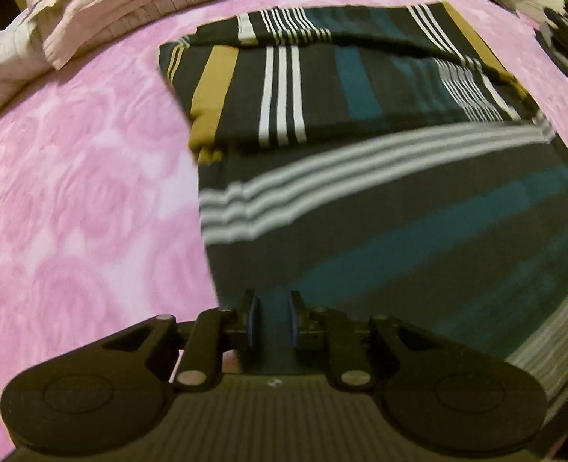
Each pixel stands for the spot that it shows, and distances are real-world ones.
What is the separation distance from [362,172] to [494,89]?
0.25 meters

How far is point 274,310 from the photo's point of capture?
16.1 cm

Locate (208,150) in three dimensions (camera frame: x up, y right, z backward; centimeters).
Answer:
(6.3, -5.9, -21.1)

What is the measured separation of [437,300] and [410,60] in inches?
10.50

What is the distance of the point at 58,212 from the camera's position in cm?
21.5

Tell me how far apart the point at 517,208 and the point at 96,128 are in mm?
437

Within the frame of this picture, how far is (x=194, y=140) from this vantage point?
208 millimetres

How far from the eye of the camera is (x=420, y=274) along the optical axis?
0.17 m

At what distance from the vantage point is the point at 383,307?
0.16 meters

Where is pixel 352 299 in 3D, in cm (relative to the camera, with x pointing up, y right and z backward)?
(-4.1, 4.1, -16.5)

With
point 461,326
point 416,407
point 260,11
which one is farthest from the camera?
point 260,11

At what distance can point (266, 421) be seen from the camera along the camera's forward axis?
0.05m

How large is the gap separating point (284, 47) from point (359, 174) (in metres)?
0.18

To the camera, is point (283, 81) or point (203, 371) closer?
point (203, 371)

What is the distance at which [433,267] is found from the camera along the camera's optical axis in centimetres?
17.0

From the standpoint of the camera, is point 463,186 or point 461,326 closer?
point 461,326

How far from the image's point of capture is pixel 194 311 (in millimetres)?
174
